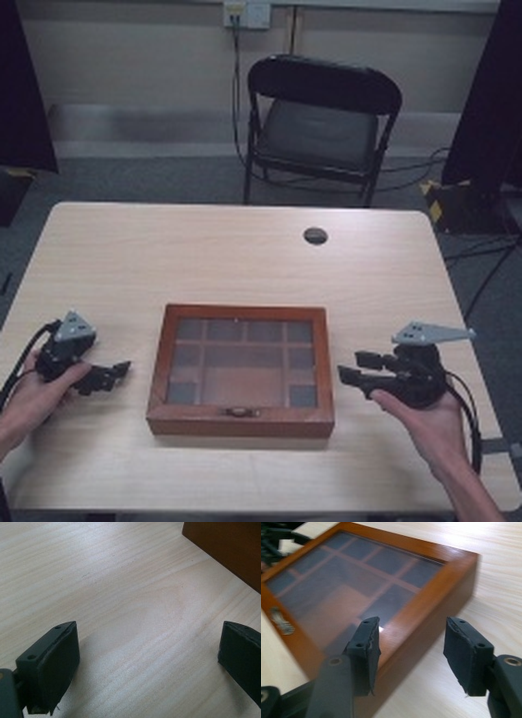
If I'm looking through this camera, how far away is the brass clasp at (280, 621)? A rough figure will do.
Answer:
Roughly 8 inches.
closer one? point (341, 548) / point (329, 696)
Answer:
Point (329, 696) is closest.
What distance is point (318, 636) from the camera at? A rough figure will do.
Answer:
Its depth is about 7 inches.
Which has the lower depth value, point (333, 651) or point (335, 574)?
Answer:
It's point (333, 651).
